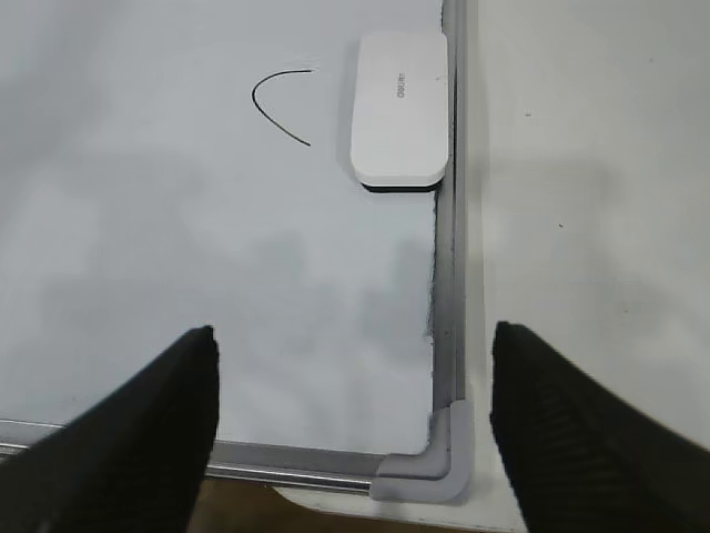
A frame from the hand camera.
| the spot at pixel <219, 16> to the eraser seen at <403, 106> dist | 202mm |
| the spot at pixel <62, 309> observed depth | 328mm |
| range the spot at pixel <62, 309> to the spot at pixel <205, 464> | 260mm |
